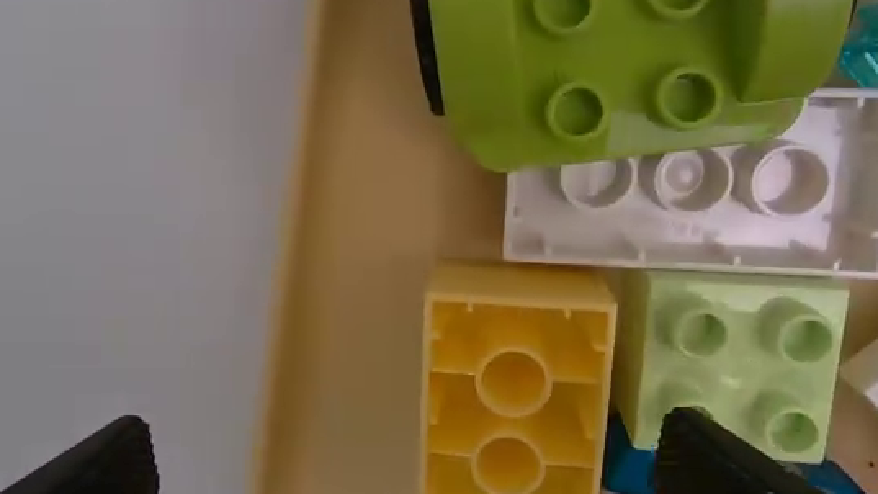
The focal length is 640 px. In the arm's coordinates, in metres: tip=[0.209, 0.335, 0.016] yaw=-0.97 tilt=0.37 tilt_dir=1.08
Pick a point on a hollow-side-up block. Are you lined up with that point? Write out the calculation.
Hollow-side-up block: at (512, 408)
Where the gripper would land: (429, 385)
Offset right in the image ~ 0.015 m
Offset up in the image ~ -0.004 m
Image right, in the arm's axes = (cos(yaw), sin(yaw)) = (cos(-0.97), sin(-0.97)) = (0.565, -0.825)
Image up, in the arm's axes = (-sin(yaw), cos(yaw)) = (0.825, 0.565)
Move = offset right * image right + offset up * image up = 0.015 * (0.565, -0.825) + (-0.004) * (0.825, 0.565) = (0.005, -0.015) m
Goal = tip + move = (0.209, 0.335) + (0.005, -0.015) = (0.214, 0.320) m
Length of the move = sqrt(0.005**2 + (-0.015)**2) = 0.016 m
Lined up (within 0.02 m)? 0.016 < 0.02, so yes
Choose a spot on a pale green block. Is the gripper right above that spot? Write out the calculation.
Pale green block: at (736, 365)
Where the gripper would land: (429, 385)
Offset right in the image ~ 0.056 m
Offset up in the image ~ 0.004 m
Image right, in the arm's axes = (cos(yaw), sin(yaw)) = (cos(-0.97), sin(-0.97)) = (0.565, -0.825)
Image up, in the arm's axes = (-sin(yaw), cos(yaw)) = (0.825, 0.565)
Move = offset right * image right + offset up * image up = 0.056 * (0.565, -0.825) + 0.004 * (0.825, 0.565) = (0.035, -0.044) m
Goal = tip + move = (0.209, 0.335) + (0.035, -0.044) = (0.244, 0.291) m
Length of the move = sqrt(0.035**2 + (-0.044)**2) = 0.056 m
Lined up (within 0.02 m)? 0.056 >= 0.02, so no
